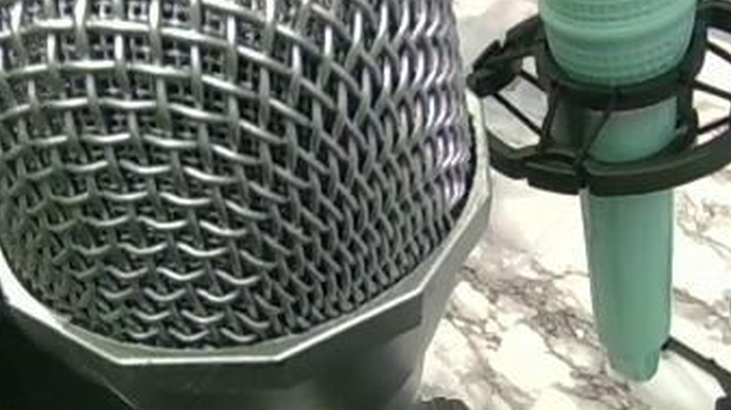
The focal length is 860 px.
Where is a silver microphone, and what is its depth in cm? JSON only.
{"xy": [196, 37], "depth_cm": 6.7}
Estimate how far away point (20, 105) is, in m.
0.07
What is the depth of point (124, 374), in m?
0.08
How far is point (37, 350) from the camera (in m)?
0.22
